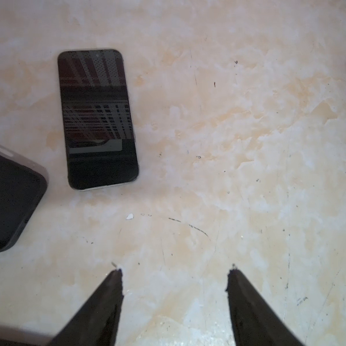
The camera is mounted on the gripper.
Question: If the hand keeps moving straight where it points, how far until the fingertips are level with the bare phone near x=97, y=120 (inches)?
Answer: 5.9 inches

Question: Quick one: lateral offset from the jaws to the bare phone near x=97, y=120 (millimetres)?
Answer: Left 80 millimetres

